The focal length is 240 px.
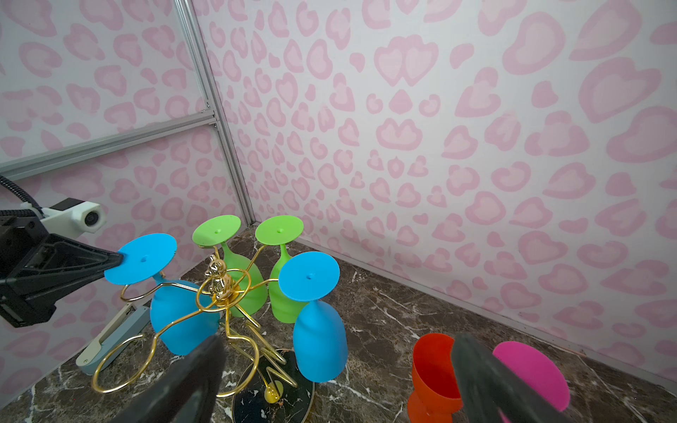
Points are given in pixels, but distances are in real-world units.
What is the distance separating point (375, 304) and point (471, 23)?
1.855 ft

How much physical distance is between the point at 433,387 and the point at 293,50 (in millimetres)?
694

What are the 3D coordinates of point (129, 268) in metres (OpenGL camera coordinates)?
(-0.244, -0.061, -0.279)

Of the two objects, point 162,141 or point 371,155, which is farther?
point 162,141

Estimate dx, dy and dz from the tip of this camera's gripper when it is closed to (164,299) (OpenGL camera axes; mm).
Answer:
(-235, -61, -231)

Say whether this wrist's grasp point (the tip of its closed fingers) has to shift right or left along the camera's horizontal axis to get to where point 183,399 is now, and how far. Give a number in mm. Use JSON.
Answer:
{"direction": "left", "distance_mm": 41}

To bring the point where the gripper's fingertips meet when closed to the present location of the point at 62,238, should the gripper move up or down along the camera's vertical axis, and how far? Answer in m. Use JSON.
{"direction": "up", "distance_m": 0.023}

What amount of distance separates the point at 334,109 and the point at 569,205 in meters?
0.492

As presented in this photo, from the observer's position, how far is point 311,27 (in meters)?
0.511

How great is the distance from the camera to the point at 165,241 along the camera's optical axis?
30.6 centimetres

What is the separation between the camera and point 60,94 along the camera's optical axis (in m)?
0.506

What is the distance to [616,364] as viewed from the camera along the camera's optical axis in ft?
1.537

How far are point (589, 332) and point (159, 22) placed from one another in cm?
120.7

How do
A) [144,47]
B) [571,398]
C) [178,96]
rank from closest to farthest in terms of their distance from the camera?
[571,398]
[144,47]
[178,96]

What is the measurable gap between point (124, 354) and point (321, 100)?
2.393 ft

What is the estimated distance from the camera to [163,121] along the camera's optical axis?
26.38 inches

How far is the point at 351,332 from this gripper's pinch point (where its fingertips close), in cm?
50.7

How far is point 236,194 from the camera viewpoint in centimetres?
91.6

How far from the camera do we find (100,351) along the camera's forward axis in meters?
0.524

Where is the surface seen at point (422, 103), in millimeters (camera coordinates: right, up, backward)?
(169, 200, -464)

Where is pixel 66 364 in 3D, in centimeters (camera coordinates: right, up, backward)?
(-62.4, -32.8, -54.6)

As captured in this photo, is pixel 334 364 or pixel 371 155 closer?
pixel 334 364

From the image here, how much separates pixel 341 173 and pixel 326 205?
12.3 centimetres

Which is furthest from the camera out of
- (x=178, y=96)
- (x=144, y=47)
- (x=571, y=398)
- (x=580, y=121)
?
(x=178, y=96)

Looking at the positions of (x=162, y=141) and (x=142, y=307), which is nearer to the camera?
(x=142, y=307)

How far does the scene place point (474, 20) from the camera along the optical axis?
1.225ft

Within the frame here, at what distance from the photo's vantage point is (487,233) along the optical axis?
20.00 inches
